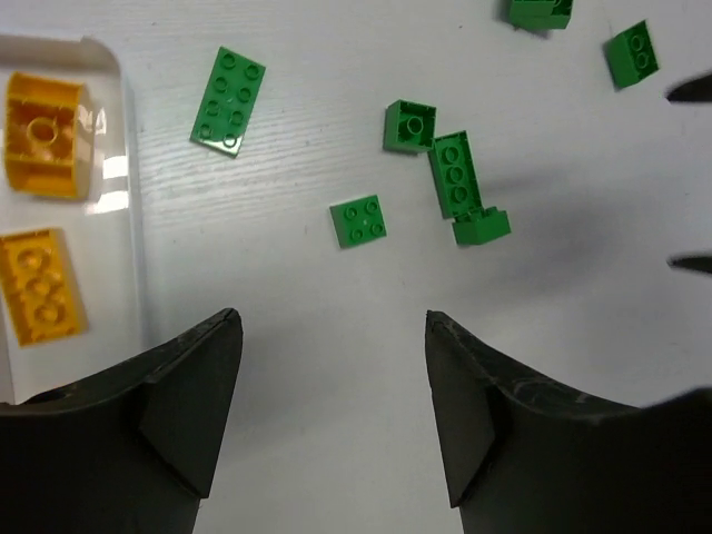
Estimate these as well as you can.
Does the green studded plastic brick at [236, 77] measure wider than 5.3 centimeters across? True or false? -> False.
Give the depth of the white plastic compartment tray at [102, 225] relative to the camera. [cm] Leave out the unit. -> 27.2
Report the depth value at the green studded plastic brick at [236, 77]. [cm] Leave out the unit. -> 28.5
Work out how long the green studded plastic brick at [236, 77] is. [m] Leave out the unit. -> 0.063
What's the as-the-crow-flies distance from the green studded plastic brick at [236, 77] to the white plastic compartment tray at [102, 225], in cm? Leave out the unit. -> 12.8
